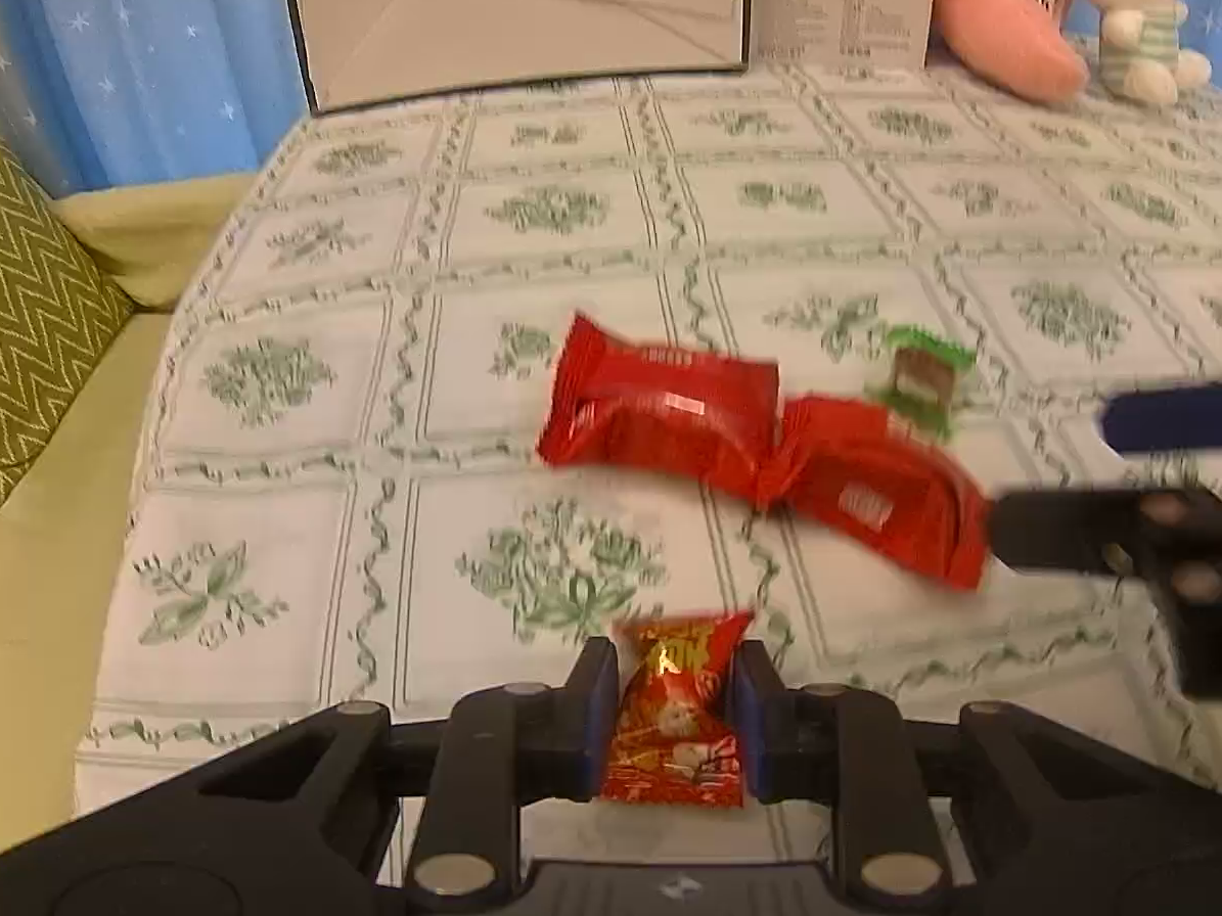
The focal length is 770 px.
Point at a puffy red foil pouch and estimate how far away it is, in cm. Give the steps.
Position in the image: (655, 408)
Endpoints: (553, 387), (773, 441)
Span in the image = √((773 - 553)² + (441 - 387)²) = 227 px
Actual span ≈ 6.2 cm
Distance from the camera = focal length · actual span / span in the image = 770 · 6.2 / 227 = 21.0 cm
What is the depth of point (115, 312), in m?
0.809
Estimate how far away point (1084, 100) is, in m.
0.447
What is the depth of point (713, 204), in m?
0.314
